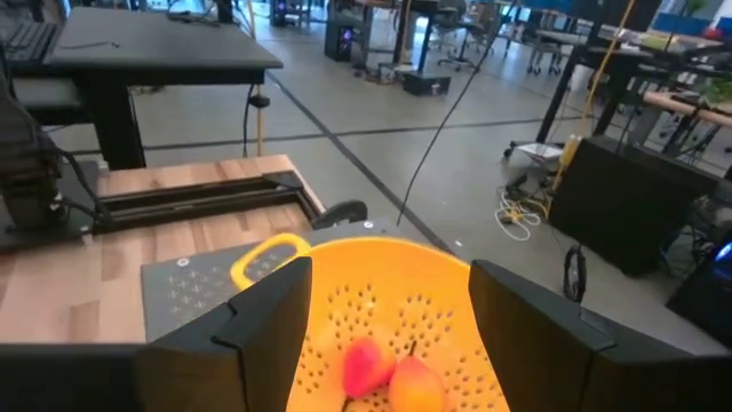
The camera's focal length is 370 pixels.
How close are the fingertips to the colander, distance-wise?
15.0 cm
